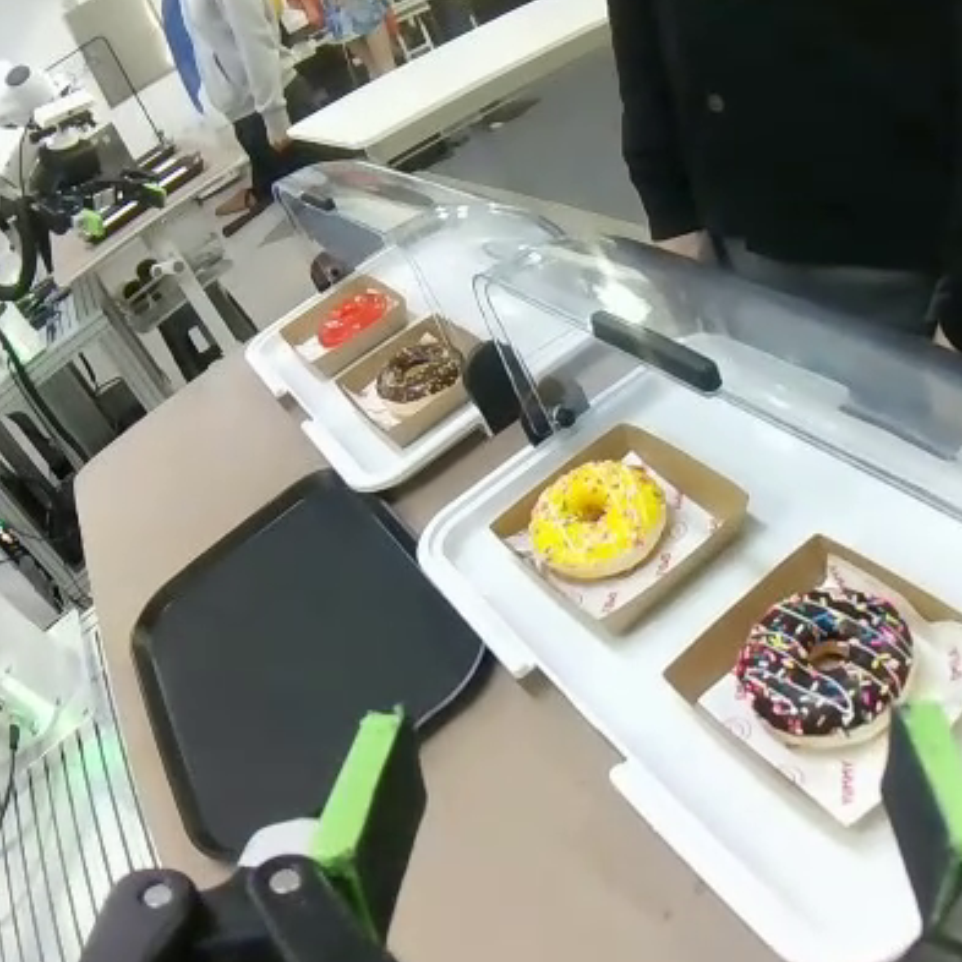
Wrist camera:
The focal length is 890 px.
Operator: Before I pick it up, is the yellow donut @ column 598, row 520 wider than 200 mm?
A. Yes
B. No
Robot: B
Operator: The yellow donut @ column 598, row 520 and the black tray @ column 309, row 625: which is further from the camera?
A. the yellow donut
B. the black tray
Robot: B
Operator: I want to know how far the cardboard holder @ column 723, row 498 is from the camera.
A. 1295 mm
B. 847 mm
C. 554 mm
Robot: C
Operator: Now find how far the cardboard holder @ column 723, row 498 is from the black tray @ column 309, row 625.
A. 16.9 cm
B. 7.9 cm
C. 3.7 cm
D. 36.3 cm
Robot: D
